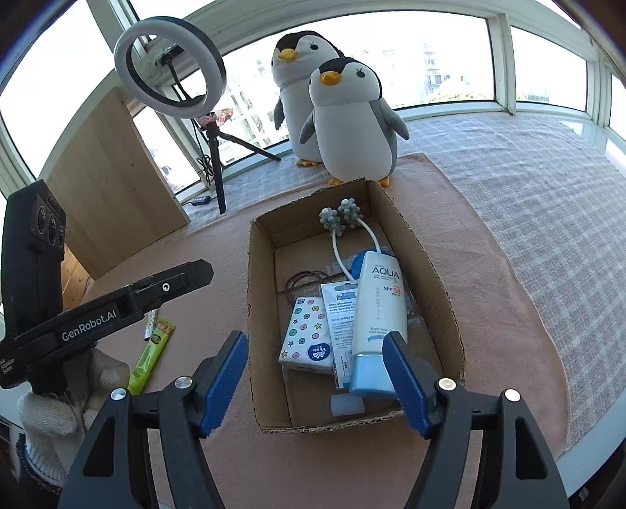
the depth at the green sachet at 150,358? Around 0.299 meters.
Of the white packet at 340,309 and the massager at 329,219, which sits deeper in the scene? I think the massager.
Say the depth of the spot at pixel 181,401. Depth: 0.061 meters.
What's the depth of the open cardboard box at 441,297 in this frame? Somewhere near 0.177 meters.
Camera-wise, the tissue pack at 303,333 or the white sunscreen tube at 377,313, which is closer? The white sunscreen tube sits closer.
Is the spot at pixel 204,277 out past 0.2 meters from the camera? No
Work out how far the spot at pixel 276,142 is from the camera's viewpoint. 0.558 meters, roughly.
